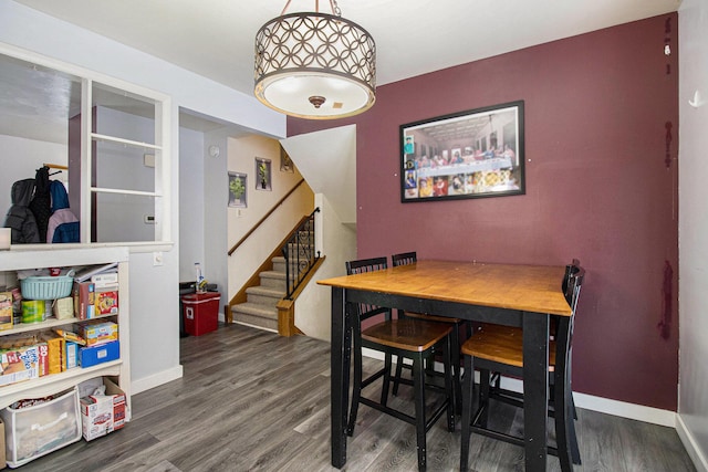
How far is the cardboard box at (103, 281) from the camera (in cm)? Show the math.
Opposite edges: (91, 281), (118, 277)
True size ≈ 16.5 cm
Size in the image = √((118 - 91)² + (281 - 277)²) = 27 px
Focal length ≈ 330 px
Distance = focal length · true size / size in the image = 330 · 16.5 / 27 = 201.7 cm
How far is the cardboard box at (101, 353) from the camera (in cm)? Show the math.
Opposite edges: (78, 358), (120, 350)
True size ≈ 24.2 cm
Size in the image = √((120 - 78)² + (358 - 350)²) = 43 px
Distance = focal length · true size / size in the image = 330 · 24.2 / 43 = 185.7 cm
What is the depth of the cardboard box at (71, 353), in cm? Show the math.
Opposite edges: (70, 341), (70, 368)
True size ≈ 15.3 cm
Size in the image = 368 - 341 = 27 px
Distance = focal length · true size / size in the image = 330 · 15.3 / 27 = 187.0 cm
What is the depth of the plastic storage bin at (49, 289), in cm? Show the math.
Opposite edges: (20, 289), (72, 287)
True size ≈ 28.4 cm
Size in the image = √((72 - 20)² + (289 - 287)²) = 52 px
Distance = focal length · true size / size in the image = 330 · 28.4 / 52 = 180.2 cm
